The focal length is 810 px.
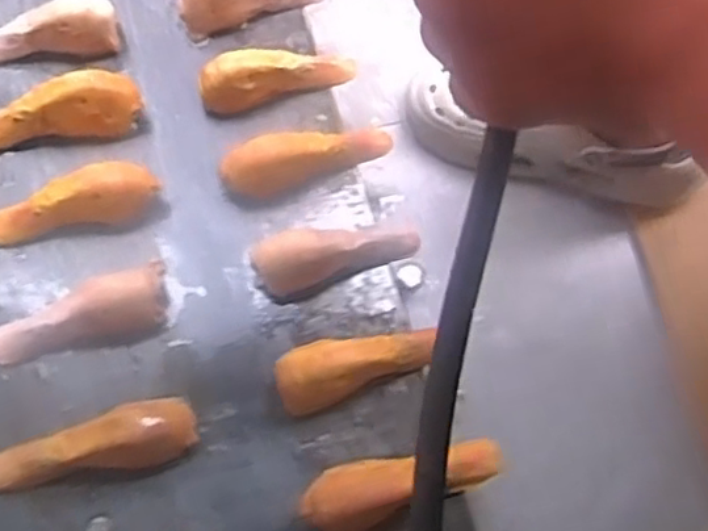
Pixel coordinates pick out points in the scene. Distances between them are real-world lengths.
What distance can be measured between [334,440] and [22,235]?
294mm

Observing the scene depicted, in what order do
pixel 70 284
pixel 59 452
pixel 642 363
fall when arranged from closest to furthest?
pixel 59 452, pixel 70 284, pixel 642 363

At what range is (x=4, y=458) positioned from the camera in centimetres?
59.0

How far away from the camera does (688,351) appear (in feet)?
2.375

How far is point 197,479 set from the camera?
1.969 feet

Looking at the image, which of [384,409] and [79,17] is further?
[79,17]

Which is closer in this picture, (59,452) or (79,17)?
(59,452)

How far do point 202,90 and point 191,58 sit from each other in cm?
6.3

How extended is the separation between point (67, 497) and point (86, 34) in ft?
1.256

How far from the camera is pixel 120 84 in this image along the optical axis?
2.202 feet

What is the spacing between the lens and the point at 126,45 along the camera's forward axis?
2.412ft

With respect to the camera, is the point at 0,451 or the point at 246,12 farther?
the point at 246,12

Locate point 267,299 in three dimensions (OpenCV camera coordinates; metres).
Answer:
(-0.068, 0.026, 0.649)

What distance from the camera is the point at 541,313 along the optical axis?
0.747 m

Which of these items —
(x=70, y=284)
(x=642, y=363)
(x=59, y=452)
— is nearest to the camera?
(x=59, y=452)

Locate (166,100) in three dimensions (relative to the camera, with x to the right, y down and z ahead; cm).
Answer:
(-16.4, -14.5, 72.0)

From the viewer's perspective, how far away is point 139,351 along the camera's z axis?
2.096ft

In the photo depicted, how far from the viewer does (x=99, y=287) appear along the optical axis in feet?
1.988

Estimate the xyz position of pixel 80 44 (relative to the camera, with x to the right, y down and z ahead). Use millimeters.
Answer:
(-237, -193, 718)

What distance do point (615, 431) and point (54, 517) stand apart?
44.9 centimetres

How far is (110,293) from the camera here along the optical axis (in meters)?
0.609

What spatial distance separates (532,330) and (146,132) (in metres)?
0.385

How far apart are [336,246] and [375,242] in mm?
32
